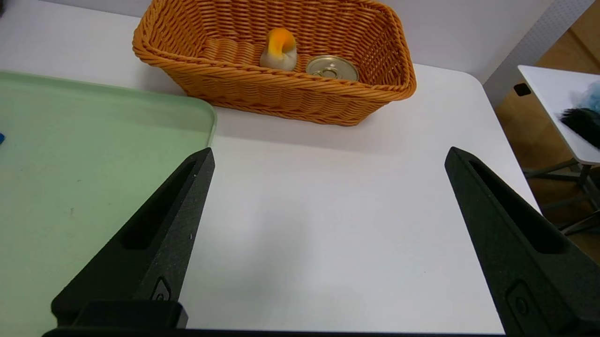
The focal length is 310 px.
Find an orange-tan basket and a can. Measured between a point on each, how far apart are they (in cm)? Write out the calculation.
Orange-tan basket: pixel (198, 36), depth ≈ 41.9 cm
Can: pixel (328, 66), depth ≈ 38.5 cm
Gap in the image plane ≈ 18.3 cm
Depth gap = 41.9 − 38.5 = 3.4 cm
Straight-line distance = √(gap in the image plane² + depth gap²) = √(18.3² + 3.4²) = 18.6 cm
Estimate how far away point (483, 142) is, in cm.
42.8
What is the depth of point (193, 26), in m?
0.403
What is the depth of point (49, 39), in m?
0.403
